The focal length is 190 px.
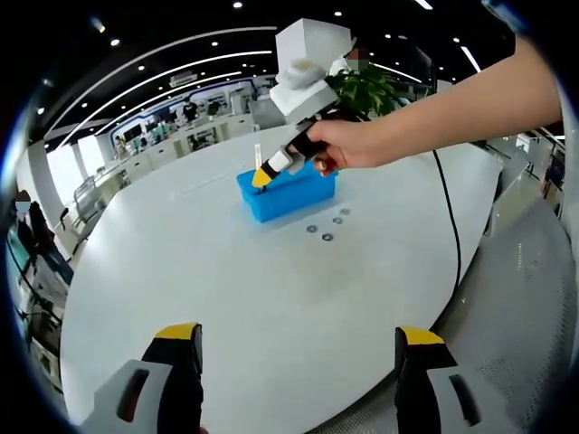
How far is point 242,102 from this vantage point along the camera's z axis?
2452 mm

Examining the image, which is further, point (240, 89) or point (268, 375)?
point (240, 89)

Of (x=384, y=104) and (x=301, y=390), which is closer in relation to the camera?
(x=301, y=390)

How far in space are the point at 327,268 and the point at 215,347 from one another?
0.170 metres

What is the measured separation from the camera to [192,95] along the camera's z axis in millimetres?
3339

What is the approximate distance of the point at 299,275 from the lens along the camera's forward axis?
24.0cm

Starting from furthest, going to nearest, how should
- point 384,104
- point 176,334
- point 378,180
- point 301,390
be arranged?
point 384,104 > point 378,180 > point 301,390 > point 176,334

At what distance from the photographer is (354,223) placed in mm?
307

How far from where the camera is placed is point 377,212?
1.063 ft

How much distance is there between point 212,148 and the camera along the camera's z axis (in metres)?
0.834

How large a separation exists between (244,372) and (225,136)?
2812 mm

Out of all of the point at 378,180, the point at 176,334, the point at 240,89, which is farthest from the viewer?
the point at 240,89

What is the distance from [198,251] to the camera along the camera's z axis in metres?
0.288

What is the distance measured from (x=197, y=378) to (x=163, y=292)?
0.775 feet

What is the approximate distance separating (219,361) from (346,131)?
0.941ft

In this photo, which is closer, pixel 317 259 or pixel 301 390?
pixel 301 390

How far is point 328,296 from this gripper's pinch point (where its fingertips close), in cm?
10.4

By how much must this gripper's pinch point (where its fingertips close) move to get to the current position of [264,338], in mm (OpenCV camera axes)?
(-42, 53, 64)

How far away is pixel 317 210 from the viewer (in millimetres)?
342

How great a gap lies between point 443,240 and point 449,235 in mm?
26

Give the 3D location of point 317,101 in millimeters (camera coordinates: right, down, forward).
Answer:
(19, -149, 177)

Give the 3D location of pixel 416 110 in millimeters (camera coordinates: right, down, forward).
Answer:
(119, -127, 139)

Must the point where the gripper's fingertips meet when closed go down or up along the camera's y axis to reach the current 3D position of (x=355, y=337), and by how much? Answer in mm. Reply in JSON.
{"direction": "down", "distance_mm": 49}

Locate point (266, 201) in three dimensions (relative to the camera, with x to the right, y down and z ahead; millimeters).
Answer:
(-55, -53, 299)

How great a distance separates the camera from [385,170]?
462 millimetres

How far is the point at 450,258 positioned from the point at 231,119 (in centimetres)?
273.8

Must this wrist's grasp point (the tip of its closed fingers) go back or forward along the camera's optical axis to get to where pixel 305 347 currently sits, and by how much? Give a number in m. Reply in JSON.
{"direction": "forward", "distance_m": 0.055}
